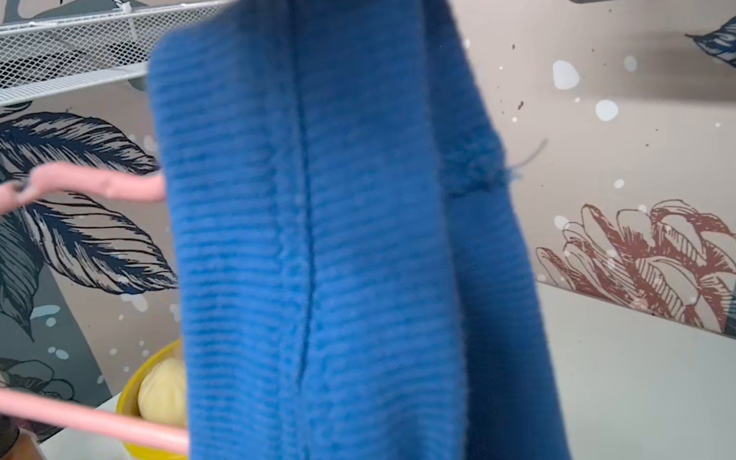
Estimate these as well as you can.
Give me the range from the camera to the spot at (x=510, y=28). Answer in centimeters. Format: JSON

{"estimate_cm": 58.5}

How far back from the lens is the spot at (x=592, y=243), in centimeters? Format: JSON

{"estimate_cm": 60.8}

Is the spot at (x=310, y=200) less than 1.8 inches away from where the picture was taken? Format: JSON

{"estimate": false}

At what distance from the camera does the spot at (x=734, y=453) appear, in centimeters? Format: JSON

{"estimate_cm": 38.1}

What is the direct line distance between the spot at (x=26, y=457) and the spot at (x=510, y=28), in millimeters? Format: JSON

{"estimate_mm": 641}

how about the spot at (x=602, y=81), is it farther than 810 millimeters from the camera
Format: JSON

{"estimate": false}

